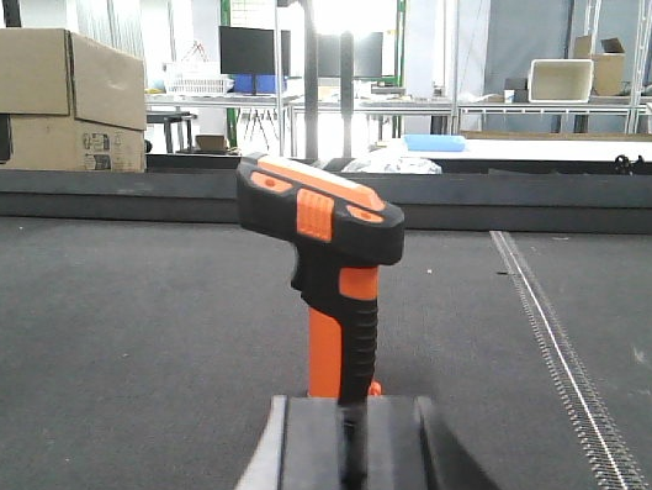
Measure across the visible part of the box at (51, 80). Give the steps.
True span ≈ 21.8 cm
Edges: (51, 29), (51, 169)
Apparent span = 169 - 29 = 140 px
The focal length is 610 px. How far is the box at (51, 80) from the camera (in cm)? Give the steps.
Depth = focal length · true span / apparent span = 610 · 21.8 / 140 = 95.0 cm
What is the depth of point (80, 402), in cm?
45.8
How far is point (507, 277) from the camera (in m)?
0.733
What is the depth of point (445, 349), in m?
0.547
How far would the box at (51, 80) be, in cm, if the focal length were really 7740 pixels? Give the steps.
Depth = focal length · true span / apparent span = 7740 · 21.8 / 140 = 1205.2 cm
